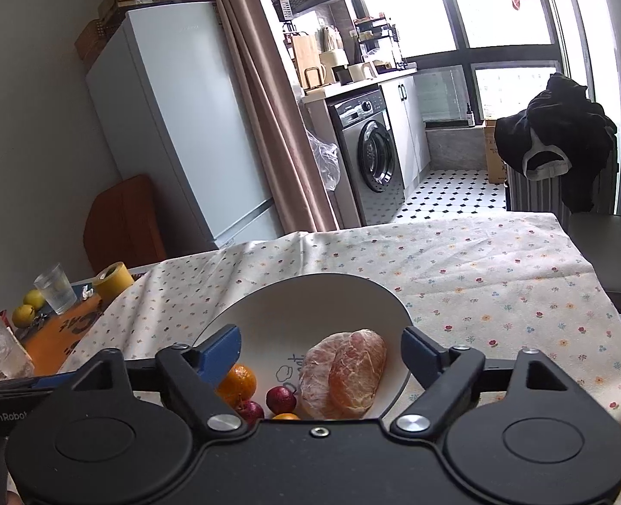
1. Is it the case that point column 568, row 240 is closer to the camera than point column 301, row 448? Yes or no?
No.
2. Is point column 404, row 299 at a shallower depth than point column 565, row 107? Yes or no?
Yes.
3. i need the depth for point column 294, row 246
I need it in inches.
19.1 inches.
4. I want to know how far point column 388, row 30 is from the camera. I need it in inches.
83.4 inches.
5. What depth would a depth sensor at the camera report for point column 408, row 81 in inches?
86.4 inches.
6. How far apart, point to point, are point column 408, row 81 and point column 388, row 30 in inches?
19.4 inches.
